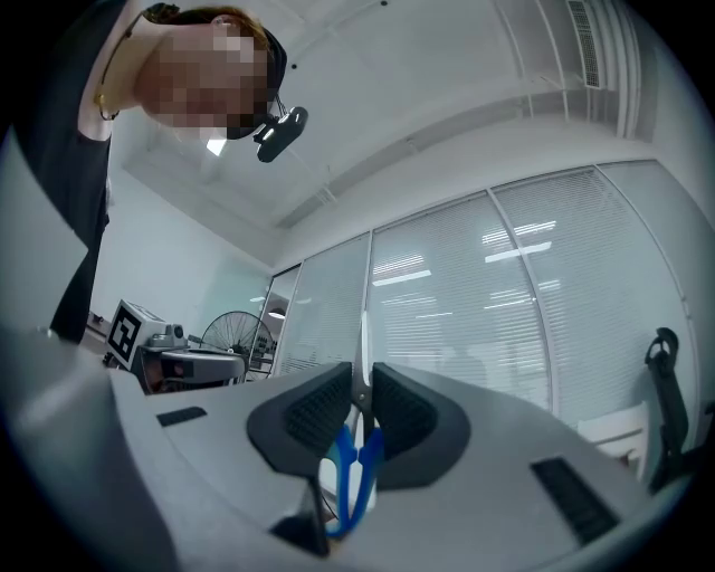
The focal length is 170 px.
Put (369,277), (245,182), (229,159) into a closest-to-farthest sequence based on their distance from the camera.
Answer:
(369,277), (229,159), (245,182)

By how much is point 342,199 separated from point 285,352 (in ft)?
6.933

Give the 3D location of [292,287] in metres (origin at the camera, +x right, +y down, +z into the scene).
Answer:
(-1.026, 0.046, 2.312)

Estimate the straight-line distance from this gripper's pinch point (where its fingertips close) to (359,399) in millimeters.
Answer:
26

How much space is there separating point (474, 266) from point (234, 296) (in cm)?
284.9

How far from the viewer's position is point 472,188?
1108 millimetres

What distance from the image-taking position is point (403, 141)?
5.429ft

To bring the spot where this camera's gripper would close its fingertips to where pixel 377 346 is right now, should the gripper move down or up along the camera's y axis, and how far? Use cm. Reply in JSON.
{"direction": "down", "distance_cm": 36.5}

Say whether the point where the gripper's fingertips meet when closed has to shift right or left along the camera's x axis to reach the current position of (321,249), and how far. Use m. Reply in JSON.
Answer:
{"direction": "left", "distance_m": 0.504}

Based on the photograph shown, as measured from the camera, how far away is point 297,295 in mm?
1891

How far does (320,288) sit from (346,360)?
0.797 meters

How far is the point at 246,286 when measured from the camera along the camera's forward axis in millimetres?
2296

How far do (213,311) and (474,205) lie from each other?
3.124 meters

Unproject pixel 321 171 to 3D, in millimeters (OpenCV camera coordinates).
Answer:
(-580, -1543, 2018)

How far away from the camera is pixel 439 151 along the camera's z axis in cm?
151.9

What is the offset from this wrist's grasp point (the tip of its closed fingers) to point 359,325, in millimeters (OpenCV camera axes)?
(-26, 251, 1115)

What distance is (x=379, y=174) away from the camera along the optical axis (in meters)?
1.998

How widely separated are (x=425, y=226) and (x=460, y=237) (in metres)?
0.317

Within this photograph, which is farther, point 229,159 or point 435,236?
point 229,159

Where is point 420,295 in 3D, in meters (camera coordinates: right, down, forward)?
(0.370, 0.072, 1.065)

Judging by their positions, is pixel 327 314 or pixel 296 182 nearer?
pixel 327 314

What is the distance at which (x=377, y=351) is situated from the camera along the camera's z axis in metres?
1.075

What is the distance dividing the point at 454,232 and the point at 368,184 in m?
1.468

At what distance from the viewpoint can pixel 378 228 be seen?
154.8 centimetres

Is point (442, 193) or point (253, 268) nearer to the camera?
point (442, 193)

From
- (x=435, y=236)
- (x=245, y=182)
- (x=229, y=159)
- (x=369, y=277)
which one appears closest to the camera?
(x=435, y=236)

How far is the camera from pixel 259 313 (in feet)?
7.865
